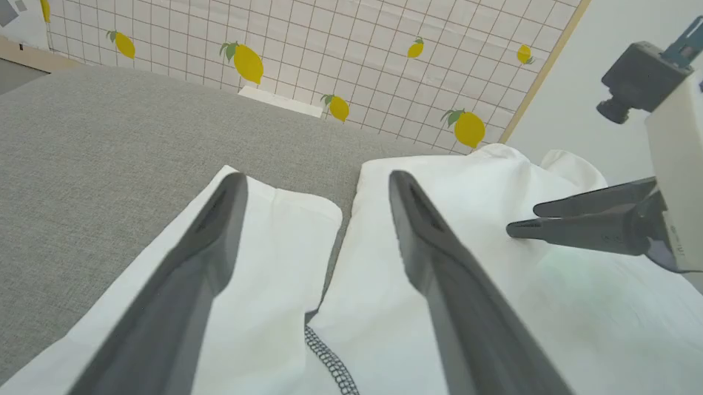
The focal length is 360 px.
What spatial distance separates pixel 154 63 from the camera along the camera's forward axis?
2.984ft

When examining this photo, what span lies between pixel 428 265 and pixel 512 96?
939mm

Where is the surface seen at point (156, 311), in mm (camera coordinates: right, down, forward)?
(-36, 21, 64)

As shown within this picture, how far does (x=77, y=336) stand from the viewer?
16.7 centimetres

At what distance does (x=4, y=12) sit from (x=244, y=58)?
0.723m

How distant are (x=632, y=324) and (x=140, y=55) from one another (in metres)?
1.104

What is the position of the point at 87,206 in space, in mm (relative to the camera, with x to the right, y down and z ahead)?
(-178, 7, 226)

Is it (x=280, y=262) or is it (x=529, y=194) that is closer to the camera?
(x=280, y=262)

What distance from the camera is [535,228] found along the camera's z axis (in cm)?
29.4

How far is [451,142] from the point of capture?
3.277ft

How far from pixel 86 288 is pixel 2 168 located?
0.446 ft

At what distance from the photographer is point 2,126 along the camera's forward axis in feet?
0.861

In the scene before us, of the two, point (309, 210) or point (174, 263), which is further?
point (309, 210)

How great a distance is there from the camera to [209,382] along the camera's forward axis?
17.5 centimetres

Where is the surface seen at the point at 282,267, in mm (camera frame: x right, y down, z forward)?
(-45, 45, 237)

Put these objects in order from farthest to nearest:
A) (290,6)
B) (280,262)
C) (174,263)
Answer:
(290,6) → (280,262) → (174,263)

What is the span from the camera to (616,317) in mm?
292

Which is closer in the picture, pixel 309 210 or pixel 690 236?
pixel 690 236

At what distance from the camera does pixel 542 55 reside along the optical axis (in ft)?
2.780

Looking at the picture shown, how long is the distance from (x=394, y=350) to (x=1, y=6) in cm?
132.5

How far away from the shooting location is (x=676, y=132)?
17.8cm

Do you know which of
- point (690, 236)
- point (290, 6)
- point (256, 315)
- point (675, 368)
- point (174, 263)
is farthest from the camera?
point (290, 6)

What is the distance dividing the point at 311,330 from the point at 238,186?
13.5 centimetres
